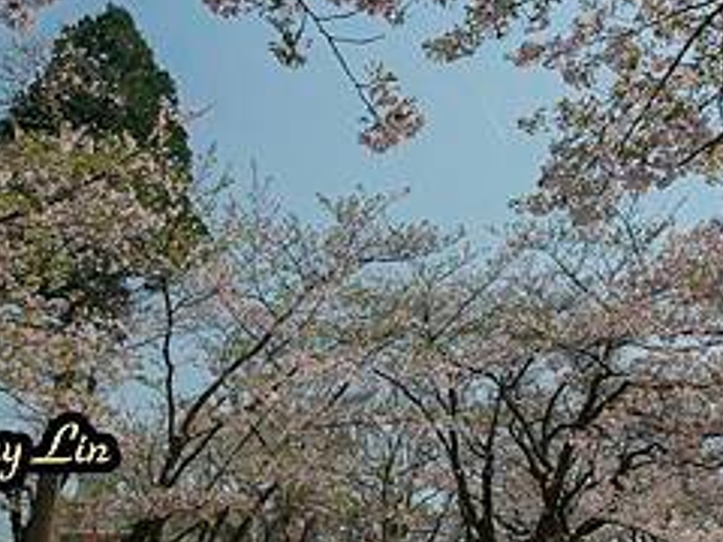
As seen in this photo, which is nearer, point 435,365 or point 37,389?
point 37,389

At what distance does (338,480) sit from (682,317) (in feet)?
50.3

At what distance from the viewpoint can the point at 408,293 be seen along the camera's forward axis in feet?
71.1

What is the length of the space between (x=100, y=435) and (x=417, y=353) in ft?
30.9

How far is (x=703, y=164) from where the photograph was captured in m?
5.47

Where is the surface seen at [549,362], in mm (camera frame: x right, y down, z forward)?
(4008, 1900, 20741)

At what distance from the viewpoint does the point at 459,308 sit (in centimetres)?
2184

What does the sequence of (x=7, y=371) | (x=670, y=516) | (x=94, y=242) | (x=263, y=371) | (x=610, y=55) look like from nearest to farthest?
1. (x=610, y=55)
2. (x=7, y=371)
3. (x=94, y=242)
4. (x=263, y=371)
5. (x=670, y=516)

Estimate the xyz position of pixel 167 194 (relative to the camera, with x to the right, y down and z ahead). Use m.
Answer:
(-3.09, -1.26, 15.62)

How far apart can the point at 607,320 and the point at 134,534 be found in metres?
7.89

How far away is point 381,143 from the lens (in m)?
5.18

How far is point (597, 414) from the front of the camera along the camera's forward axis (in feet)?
57.8

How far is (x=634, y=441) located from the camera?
21228 millimetres

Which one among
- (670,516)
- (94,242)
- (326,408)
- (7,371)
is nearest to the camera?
(7,371)

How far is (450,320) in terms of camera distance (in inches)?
854

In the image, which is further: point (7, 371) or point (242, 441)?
point (242, 441)

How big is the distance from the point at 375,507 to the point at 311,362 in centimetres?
2336

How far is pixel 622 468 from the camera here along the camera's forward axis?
21.1m

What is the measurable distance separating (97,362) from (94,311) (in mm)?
7182

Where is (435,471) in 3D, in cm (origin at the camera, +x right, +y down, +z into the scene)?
(262, 688, 3472)

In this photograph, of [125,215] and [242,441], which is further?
[242,441]

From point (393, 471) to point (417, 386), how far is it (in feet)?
52.3

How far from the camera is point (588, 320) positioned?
58.0 ft
